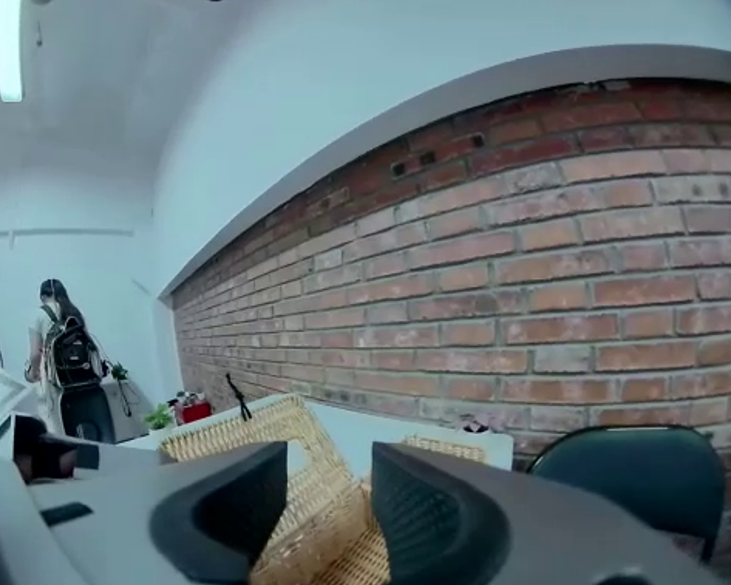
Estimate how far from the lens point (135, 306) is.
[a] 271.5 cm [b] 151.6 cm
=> [b]
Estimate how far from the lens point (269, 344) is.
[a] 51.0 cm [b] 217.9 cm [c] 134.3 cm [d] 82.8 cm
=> [d]
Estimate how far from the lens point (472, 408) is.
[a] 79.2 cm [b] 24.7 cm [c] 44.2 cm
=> [c]
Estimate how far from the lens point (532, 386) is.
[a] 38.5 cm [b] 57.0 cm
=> [a]
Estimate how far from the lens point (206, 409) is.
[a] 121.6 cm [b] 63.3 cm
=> [a]
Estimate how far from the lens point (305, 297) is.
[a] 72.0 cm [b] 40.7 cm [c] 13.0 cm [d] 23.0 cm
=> [a]
